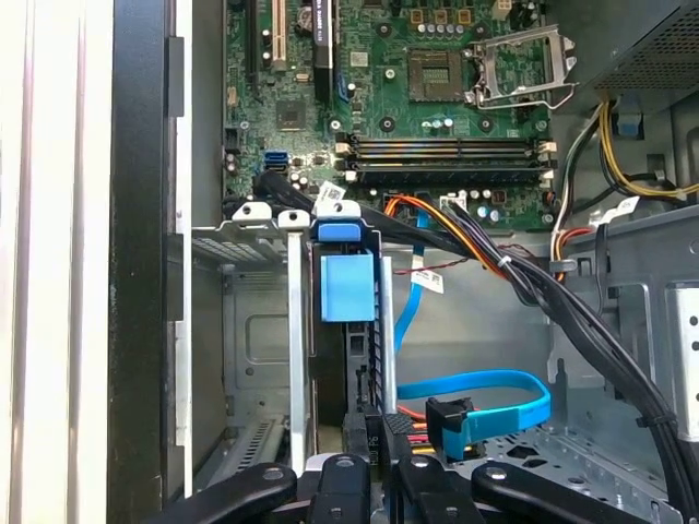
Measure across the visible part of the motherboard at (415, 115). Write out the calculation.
True size ≈ 24.3 cm
Endpoints: (226, 115), (548, 115)
Size in the image = 548 - 226 = 322 px
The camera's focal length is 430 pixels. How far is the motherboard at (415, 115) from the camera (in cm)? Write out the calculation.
Distance = focal length * true size / size in the image = 430 * 24.3 / 322 = 32.5 cm
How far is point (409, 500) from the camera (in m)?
0.101
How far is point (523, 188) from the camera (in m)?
0.326
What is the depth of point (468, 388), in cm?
19.7
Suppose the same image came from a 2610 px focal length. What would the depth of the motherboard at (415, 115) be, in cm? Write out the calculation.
Distance = focal length * true size / size in the image = 2610 * 24.3 / 322 = 197.0 cm
